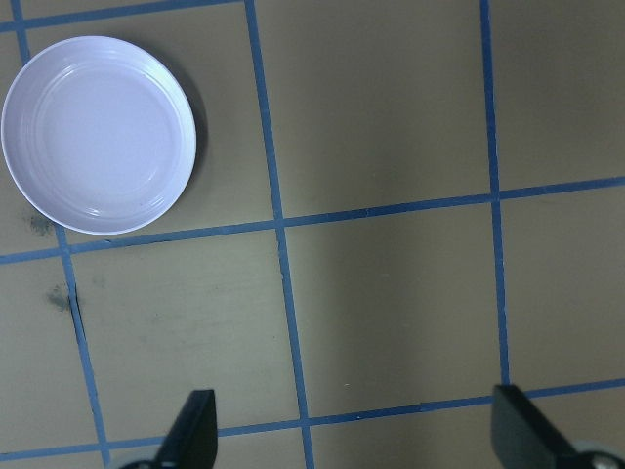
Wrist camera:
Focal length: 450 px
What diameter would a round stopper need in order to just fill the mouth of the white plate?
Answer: 18.9 cm
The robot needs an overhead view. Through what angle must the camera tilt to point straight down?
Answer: 9 degrees
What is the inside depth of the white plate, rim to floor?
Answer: 2.0 cm
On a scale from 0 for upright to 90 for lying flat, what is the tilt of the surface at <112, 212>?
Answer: 67 degrees
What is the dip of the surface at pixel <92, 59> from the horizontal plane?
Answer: 26 degrees
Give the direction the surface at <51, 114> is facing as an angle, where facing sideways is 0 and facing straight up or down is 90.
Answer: 81 degrees
